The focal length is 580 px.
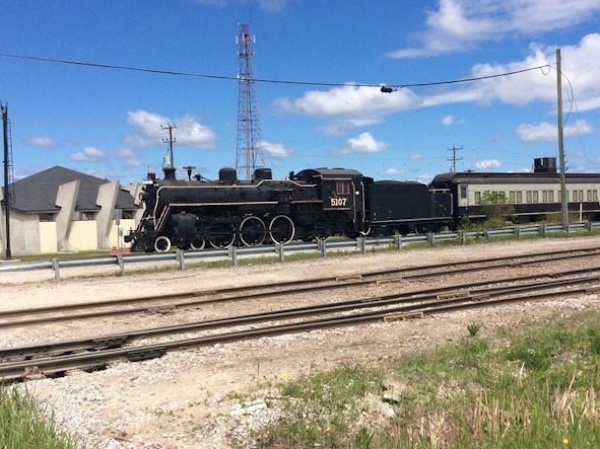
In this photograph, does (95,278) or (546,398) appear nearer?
(546,398)

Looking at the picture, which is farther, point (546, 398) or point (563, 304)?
point (563, 304)

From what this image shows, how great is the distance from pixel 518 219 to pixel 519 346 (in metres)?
26.6

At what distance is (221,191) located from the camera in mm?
24871

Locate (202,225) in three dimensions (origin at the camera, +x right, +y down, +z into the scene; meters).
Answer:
(-4.07, 0.06, 24.53)

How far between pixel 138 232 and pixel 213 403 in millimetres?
18458

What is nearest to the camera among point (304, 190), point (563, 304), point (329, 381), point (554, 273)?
point (329, 381)

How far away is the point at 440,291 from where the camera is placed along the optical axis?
43.3 ft

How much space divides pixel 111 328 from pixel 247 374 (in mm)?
4222

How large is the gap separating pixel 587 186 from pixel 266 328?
3227 centimetres

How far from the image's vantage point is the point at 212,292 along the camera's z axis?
14131 millimetres

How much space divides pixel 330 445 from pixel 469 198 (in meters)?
27.7

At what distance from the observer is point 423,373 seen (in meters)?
7.54

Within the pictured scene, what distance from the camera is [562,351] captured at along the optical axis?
8.35 m

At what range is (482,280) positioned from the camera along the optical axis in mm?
15082

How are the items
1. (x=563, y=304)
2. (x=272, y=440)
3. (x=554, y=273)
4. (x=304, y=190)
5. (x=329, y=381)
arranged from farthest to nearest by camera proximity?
(x=304, y=190) > (x=554, y=273) > (x=563, y=304) > (x=329, y=381) > (x=272, y=440)

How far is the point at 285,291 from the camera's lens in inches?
551

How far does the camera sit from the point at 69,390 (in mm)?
7472

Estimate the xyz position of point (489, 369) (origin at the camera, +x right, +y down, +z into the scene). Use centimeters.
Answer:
(257, 197, 762)

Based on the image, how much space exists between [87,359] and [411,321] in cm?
562

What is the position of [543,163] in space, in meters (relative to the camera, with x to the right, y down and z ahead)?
(18.19, -4.54, 42.21)

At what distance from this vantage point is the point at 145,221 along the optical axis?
2431cm
